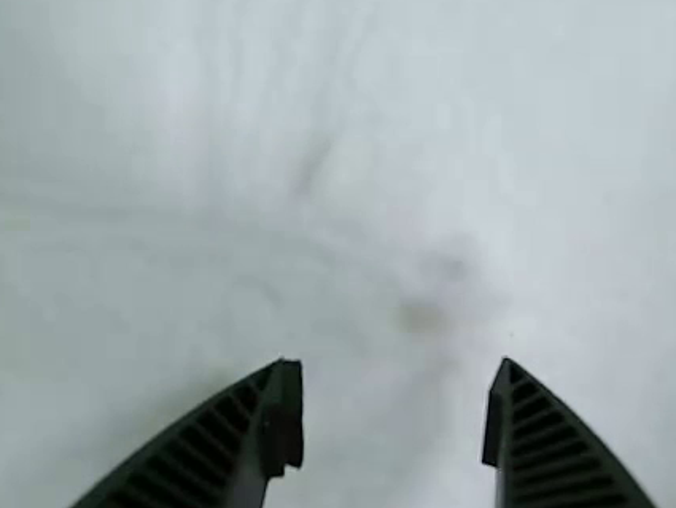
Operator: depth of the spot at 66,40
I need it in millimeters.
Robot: approx. 140 millimeters
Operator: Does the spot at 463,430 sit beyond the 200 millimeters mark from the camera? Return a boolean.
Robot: false
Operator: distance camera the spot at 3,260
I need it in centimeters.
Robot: approx. 14.0 centimeters
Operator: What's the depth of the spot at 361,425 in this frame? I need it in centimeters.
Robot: approx. 13.6 centimeters
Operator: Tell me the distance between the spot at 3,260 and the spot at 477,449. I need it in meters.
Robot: approx. 0.098 meters
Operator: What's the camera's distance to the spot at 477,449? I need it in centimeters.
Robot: approx. 13.5 centimeters
